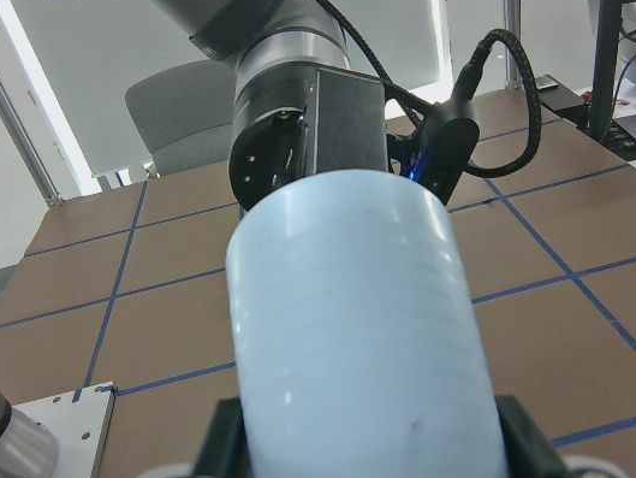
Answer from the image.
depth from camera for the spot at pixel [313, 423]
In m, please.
Around 0.115 metres.
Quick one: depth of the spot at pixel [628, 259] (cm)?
Roughly 79.6 centimetres from the viewpoint.
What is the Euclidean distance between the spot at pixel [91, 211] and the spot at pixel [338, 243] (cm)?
Around 130.7 centimetres, point to point.
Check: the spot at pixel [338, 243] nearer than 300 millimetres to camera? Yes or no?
Yes.
